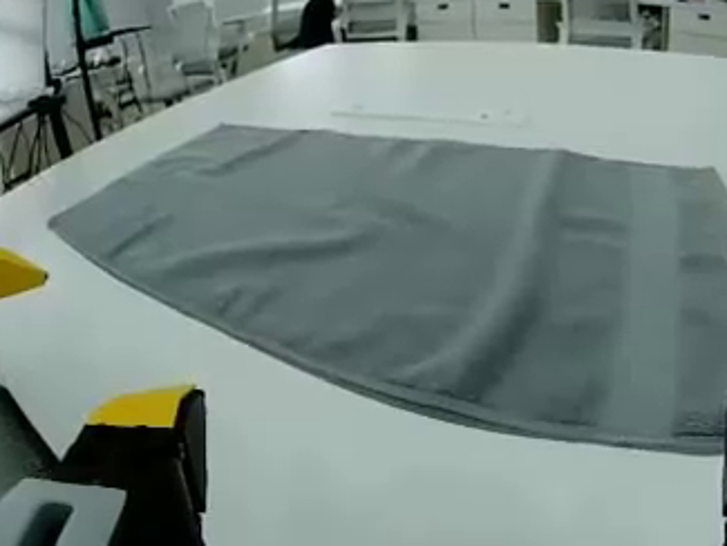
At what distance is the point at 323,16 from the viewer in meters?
2.631

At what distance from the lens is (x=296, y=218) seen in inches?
17.22

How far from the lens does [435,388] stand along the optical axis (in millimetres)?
257

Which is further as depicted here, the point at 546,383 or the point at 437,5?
the point at 437,5

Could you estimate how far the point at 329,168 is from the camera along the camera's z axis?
51.8cm

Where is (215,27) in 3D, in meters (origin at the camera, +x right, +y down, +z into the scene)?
(-1.193, -1.765, 3.110)

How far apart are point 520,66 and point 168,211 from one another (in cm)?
70.7

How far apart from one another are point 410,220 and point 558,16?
2.768 metres

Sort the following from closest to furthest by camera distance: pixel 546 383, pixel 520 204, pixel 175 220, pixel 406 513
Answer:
pixel 406 513 < pixel 546 383 < pixel 520 204 < pixel 175 220

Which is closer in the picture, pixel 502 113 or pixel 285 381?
pixel 285 381

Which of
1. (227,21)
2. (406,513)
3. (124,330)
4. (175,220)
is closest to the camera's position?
(406,513)

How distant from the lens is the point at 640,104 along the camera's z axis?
0.572 metres

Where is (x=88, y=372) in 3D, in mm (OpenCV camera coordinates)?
(-203, 80, 299)

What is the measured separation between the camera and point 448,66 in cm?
87.1

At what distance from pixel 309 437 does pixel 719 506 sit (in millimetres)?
206

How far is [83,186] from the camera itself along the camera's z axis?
23.85 inches

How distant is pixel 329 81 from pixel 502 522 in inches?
33.71

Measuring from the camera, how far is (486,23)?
2.473 meters

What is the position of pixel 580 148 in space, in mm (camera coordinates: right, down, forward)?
(240, -134, 471)

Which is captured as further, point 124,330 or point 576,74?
point 576,74

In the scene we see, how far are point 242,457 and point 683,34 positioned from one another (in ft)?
9.162

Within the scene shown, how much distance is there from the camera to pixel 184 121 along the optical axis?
790 mm

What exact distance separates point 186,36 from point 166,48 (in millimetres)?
255
